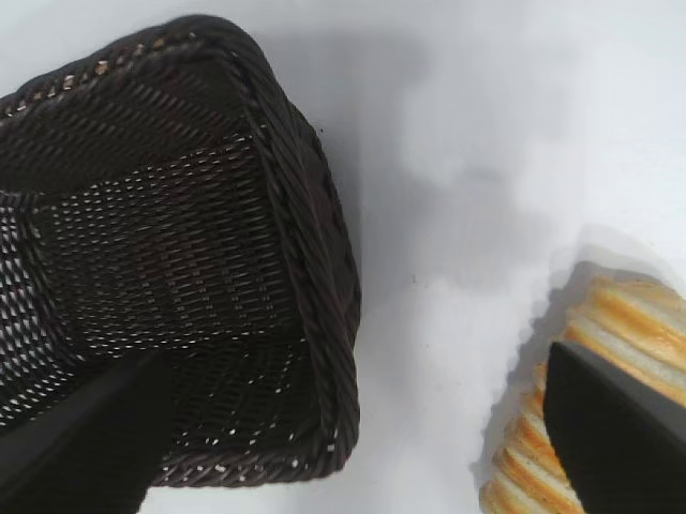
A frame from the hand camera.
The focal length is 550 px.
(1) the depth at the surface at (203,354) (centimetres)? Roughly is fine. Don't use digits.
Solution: Thirty-six centimetres.
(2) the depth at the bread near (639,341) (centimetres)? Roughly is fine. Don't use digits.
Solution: Twenty-five centimetres.
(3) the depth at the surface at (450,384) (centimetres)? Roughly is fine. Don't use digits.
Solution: Thirty-two centimetres.
